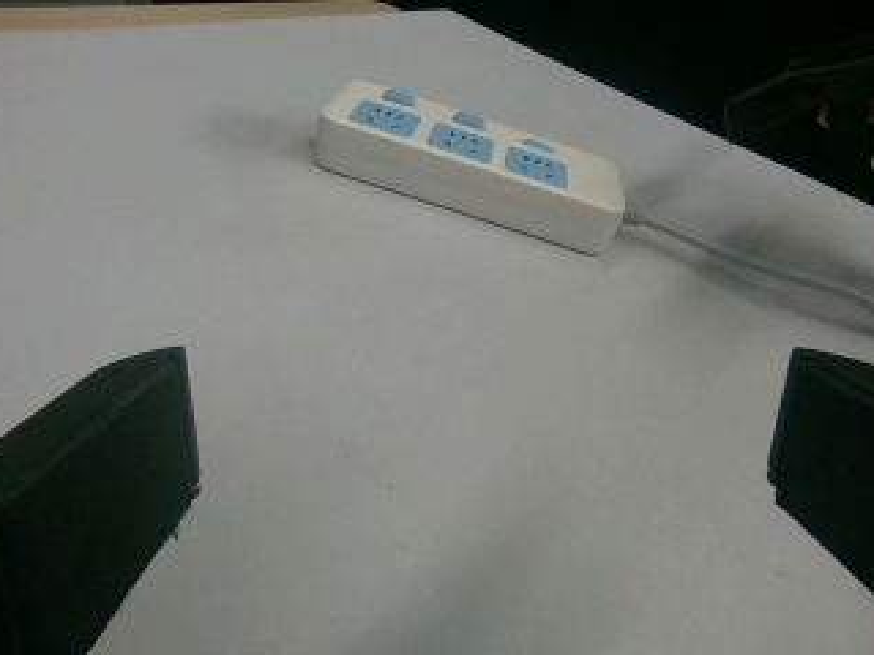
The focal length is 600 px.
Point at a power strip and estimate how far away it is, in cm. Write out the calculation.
Pixel: (413, 146)
Edge pixels: (320, 114), (624, 212)
Span in the image = √((624 - 320)² + (212 - 114)²) = 319 px
Real span ≈ 16.2 cm
Distance = focal length × real span / span in the image = 600 × 16.2 / 319 = 30.5 cm
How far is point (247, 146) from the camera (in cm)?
31.2
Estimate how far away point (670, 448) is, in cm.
22.5
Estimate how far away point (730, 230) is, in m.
0.387
